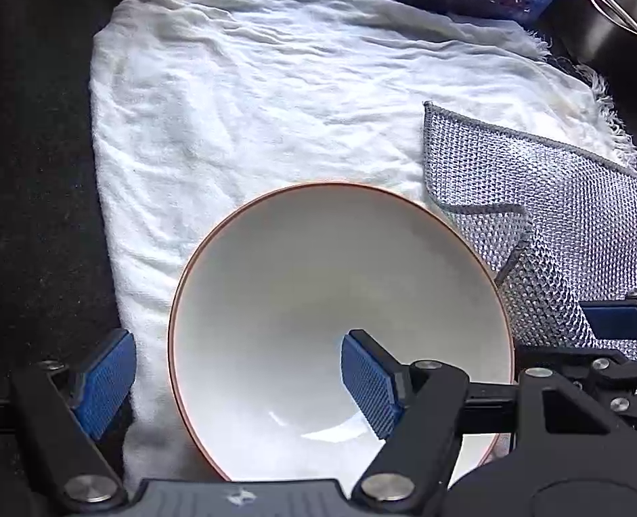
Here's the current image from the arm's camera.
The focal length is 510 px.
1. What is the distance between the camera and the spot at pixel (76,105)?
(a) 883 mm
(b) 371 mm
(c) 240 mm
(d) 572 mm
(c)
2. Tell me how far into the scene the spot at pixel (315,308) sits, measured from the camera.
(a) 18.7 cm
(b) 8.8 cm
(a)
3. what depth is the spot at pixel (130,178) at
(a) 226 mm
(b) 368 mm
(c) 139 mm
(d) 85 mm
(a)
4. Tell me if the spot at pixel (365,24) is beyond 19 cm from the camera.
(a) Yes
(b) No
(a)
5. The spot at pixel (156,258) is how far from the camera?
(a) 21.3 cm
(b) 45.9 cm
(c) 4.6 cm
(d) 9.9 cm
(a)
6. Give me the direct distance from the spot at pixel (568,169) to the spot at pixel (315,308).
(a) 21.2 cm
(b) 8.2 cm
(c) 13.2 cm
(a)
